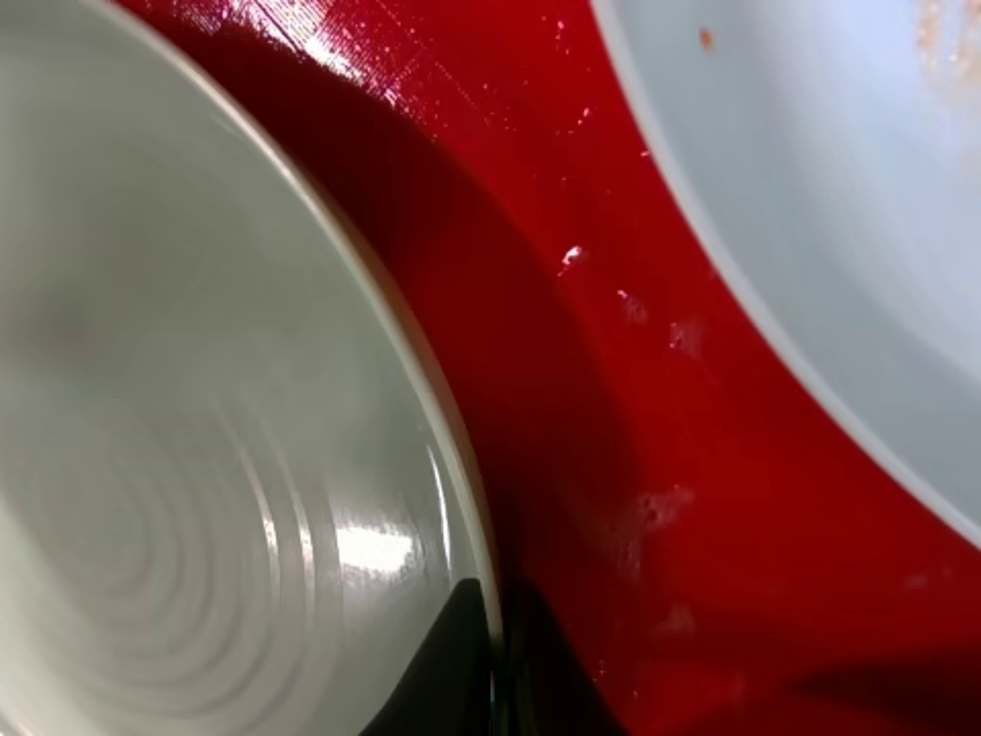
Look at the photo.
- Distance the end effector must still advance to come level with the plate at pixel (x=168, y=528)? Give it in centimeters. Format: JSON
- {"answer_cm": 2.3}
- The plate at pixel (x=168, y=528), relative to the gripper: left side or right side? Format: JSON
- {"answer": "left"}
